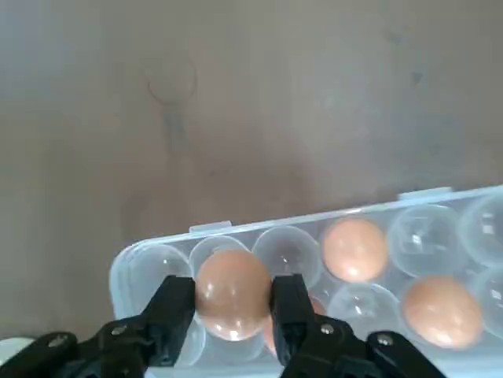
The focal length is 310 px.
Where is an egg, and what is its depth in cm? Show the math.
Position in the image: (233, 279)
Edge pixels: (233, 250), (233, 340)
Size in the image = 340 - 250 = 90 px
Real size ~ 3.7 cm
Depth = focal length * real size / size in the image = 310 * 3.7 / 90 = 12.7 cm
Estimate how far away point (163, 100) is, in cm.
24.7
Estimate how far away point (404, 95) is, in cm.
22.1
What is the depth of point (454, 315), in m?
0.180
